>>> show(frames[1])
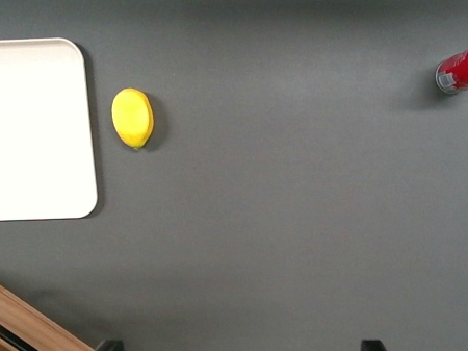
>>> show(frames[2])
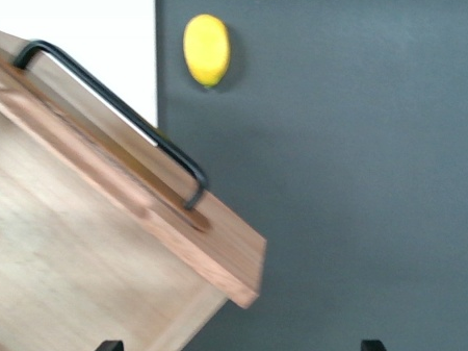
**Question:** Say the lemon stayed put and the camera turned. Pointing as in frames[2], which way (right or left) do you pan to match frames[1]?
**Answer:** right

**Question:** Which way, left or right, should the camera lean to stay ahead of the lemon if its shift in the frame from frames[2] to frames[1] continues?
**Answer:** left

